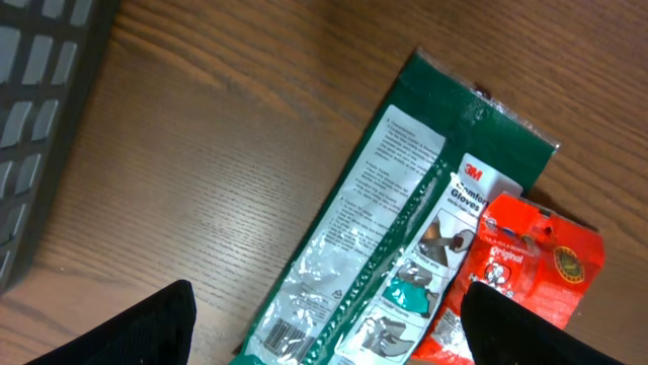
Given the location of the packet at x=447, y=152, the move that brings the red snack bag at x=537, y=257 there in camera terms is 6.9 cm left, 8.0 cm up and 0.1 cm forward.
The correct sideways move for the gripper to line up with the barcode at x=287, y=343 is to the left.
Looking at the image, the packet is positioned relative to the barcode in this vertical direction: up.
